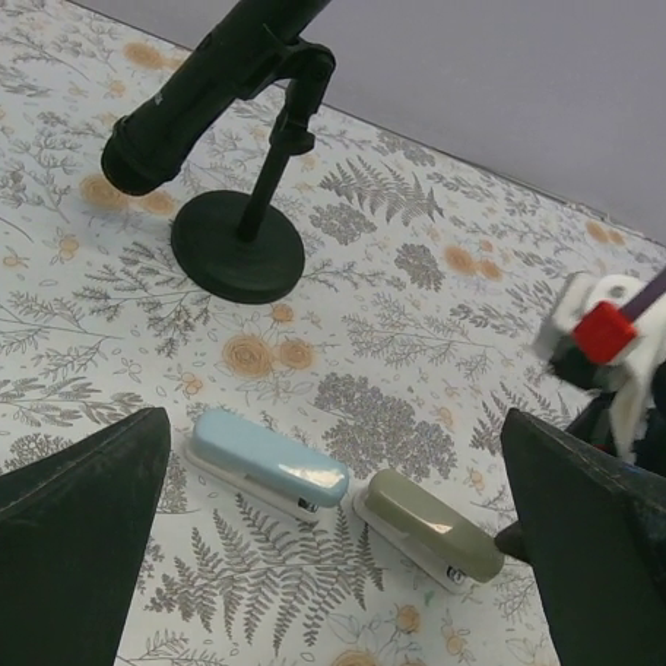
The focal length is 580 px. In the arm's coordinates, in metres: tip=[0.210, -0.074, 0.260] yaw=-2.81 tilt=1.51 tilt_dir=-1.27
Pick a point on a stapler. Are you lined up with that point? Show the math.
Stapler: at (247, 456)
Where the gripper would land if lowered vertically: (148, 607)
Gap right in the picture ~ 0.035 m
Gap up in the picture ~ 0.084 m
Picture right, in the arm's axes = (cos(yaw), sin(yaw)) = (cos(-2.81), sin(-2.81)) = (-0.946, -0.326)
Picture up, in the arm's axes = (-sin(yaw), cos(yaw)) = (0.326, -0.946)
Move = gap right * picture right + gap up * picture up = 0.035 * (-0.946, -0.326) + 0.084 * (0.326, -0.946) = (-0.006, -0.091) m
New position = tip + move = (0.210, -0.074) + (-0.006, -0.091) = (0.204, -0.165) m
Distance to move = sqrt((-0.006)**2 + (-0.091)**2) = 0.091 m
Lined up (within 0.02 m)? 0.091 >= 0.02, so no
